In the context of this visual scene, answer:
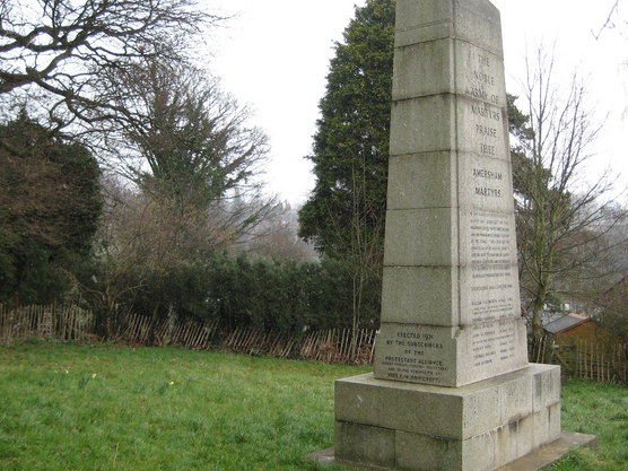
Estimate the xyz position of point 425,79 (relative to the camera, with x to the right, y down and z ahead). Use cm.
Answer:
(112, -157, 654)

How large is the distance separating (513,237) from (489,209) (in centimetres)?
65

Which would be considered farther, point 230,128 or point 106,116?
point 230,128

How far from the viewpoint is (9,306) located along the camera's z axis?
17.3 m

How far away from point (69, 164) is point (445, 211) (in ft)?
51.1

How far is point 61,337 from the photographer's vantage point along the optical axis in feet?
58.8

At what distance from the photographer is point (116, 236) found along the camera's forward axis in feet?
76.7

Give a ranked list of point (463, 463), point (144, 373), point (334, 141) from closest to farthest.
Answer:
point (463, 463)
point (144, 373)
point (334, 141)

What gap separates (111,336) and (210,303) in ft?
9.99

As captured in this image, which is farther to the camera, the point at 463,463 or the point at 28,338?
the point at 28,338

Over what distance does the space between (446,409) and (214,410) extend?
12.2 feet

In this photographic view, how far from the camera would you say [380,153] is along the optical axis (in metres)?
21.1

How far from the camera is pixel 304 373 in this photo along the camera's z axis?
14.4 meters

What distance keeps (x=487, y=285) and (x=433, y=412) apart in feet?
5.22

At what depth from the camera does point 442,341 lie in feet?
20.1

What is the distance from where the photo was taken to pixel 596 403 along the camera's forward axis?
11.1 metres

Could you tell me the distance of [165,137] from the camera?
16.2m

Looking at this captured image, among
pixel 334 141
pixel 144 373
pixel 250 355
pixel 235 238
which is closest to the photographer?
pixel 144 373

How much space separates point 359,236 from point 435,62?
39.8 feet

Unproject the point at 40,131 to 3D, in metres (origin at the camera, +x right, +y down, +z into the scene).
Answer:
(-6.78, -2.57, 15.97)

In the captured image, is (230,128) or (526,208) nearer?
(526,208)

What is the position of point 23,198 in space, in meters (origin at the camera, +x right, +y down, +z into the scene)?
(-7.03, -0.90, 15.58)

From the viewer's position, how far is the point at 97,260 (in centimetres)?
2062
